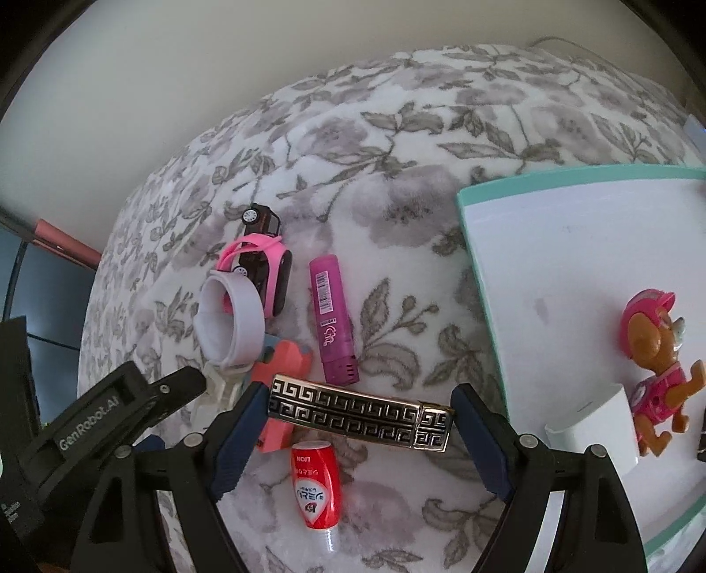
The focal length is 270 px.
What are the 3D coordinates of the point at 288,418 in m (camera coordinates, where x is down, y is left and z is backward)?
(0.046, 0.030, -0.107)

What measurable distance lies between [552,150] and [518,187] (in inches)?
3.10

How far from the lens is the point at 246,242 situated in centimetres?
15.6

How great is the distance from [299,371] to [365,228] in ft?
0.322

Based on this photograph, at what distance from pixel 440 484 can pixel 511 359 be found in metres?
0.075

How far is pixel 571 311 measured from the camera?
11.0 centimetres

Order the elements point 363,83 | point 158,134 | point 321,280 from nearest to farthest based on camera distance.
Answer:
1. point 321,280
2. point 363,83
3. point 158,134

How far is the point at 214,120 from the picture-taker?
0.366 meters

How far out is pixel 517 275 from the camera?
127mm

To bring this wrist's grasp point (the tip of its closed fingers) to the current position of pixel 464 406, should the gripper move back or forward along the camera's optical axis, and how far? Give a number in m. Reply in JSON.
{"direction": "back", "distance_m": 0.034}

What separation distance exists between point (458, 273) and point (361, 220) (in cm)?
7.3

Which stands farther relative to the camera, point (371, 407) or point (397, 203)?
point (397, 203)

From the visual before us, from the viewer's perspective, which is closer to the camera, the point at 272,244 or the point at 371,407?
the point at 371,407

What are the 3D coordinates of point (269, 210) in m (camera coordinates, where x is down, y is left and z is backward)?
(-0.073, 0.064, -0.180)

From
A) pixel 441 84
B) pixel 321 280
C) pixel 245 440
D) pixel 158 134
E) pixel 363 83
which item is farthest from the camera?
pixel 158 134

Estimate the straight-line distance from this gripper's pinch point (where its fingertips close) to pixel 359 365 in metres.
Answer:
0.022

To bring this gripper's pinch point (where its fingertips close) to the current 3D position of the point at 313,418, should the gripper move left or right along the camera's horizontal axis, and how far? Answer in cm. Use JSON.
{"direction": "left", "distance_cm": 2.0}

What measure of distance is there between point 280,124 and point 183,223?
0.171m

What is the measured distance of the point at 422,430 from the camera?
10.2 cm

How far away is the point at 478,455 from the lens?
78 millimetres

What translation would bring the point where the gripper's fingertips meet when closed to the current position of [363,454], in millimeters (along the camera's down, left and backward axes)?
(43, -2, -6)

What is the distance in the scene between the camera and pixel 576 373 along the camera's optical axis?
102mm

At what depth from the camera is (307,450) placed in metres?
0.128

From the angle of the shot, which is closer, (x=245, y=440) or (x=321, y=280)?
(x=245, y=440)

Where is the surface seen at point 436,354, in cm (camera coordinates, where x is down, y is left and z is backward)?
(2.3, -4.1, -13.6)

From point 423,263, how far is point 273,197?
0.146 m

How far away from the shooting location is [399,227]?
163mm
